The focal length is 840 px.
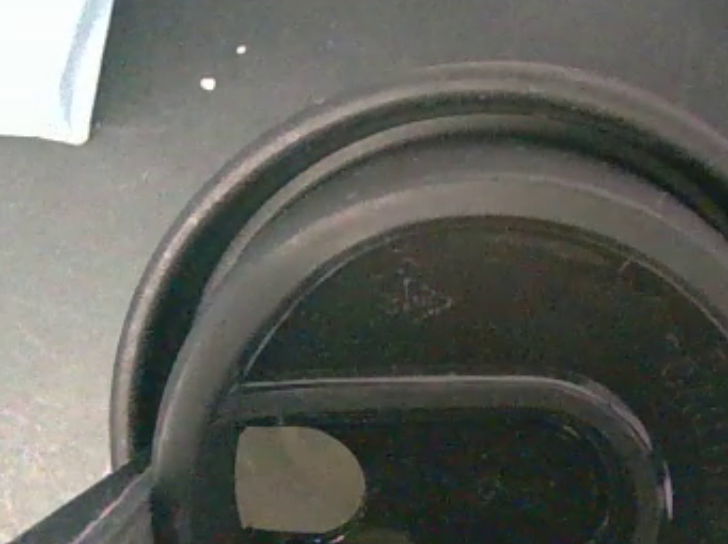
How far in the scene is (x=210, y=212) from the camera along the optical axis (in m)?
0.10

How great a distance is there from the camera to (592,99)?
0.285 ft

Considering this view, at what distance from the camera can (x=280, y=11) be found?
1.015 ft

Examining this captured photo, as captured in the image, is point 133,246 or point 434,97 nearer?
point 434,97

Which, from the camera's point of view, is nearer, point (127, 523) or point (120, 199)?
point (127, 523)

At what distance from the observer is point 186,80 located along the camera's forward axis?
12.19 inches

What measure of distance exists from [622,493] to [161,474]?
1.97 inches

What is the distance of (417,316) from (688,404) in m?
0.03

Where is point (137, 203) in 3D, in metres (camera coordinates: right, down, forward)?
(-0.080, -0.025, 0.310)

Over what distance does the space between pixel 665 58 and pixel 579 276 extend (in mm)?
256

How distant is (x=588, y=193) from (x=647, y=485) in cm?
3.4

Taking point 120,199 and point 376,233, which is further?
point 120,199

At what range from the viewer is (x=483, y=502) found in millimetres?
98

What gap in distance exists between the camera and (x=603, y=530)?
0.10 metres

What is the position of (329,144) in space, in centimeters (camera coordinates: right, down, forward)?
(-0.4, -1.4, 9.4)

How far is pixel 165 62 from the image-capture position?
12.19 inches

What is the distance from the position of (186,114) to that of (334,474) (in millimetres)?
235

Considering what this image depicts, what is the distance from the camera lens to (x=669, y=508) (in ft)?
0.30

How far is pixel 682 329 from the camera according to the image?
0.279 feet

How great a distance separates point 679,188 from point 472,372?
0.03m

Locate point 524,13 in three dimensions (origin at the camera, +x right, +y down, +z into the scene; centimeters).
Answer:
(6.1, -9.9, 30.8)
